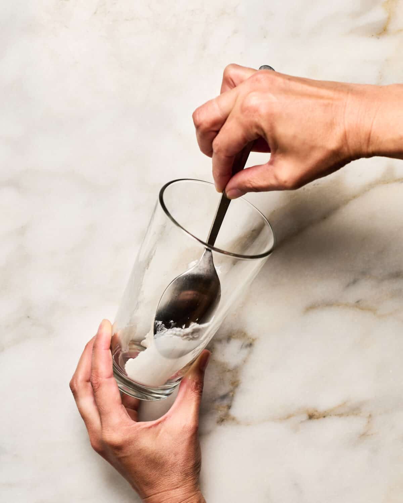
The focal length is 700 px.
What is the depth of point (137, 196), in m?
0.500
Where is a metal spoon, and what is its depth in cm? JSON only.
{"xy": [202, 276], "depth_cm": 41.9}
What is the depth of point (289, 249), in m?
0.498
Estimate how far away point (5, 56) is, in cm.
49.3
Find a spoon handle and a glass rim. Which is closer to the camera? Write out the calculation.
Spoon handle: at (223, 199), depth ≈ 41.7 cm
Glass rim: at (203, 242), depth ≈ 37.1 cm
Compare the depths: 37.1 < 41.7
Answer: glass rim
